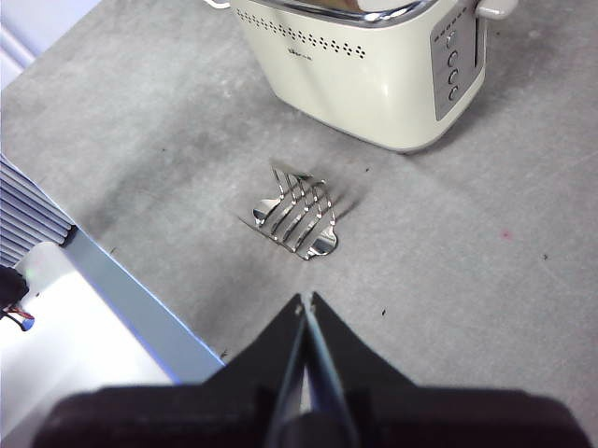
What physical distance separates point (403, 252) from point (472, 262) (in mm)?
62

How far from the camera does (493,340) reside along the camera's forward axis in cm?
34.7

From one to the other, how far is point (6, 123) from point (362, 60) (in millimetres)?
705

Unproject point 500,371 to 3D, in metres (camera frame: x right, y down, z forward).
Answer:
(0.153, 0.118, 0.335)

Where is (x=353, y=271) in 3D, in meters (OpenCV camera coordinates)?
(0.047, 0.048, 0.415)

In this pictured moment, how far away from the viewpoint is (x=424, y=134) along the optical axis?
0.42 m

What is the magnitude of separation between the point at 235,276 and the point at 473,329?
0.786ft

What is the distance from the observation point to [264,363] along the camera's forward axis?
0.09 meters

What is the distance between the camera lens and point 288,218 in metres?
0.47

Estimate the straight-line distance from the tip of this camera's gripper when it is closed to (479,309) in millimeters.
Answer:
284

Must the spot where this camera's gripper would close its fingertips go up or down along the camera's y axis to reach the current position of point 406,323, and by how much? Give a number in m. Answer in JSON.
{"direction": "down", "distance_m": 0.060}

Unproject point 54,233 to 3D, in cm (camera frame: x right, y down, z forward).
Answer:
(-99.3, 4.4, 167.1)

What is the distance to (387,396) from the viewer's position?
0.06 m

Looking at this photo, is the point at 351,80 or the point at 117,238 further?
the point at 117,238

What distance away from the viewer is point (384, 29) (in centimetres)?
32.0

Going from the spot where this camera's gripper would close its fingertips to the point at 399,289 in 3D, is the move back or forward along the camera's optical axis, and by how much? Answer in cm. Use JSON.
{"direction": "forward", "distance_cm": 26.9}

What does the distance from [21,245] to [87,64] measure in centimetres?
114.3

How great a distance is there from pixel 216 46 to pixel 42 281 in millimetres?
428

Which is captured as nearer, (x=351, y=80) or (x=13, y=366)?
(x=351, y=80)

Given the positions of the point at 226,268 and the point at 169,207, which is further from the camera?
the point at 169,207

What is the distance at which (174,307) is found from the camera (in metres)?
0.46

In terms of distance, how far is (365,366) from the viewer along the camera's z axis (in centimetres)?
8.6

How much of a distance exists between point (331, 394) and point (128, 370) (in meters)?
0.42

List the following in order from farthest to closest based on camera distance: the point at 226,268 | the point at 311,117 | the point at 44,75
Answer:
the point at 44,75 > the point at 311,117 > the point at 226,268

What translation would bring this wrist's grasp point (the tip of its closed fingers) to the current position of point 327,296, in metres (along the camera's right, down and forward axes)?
(0.020, 0.043, 0.288)

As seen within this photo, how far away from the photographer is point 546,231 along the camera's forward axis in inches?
14.86

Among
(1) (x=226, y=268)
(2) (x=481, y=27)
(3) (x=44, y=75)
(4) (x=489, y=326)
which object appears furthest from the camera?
(3) (x=44, y=75)
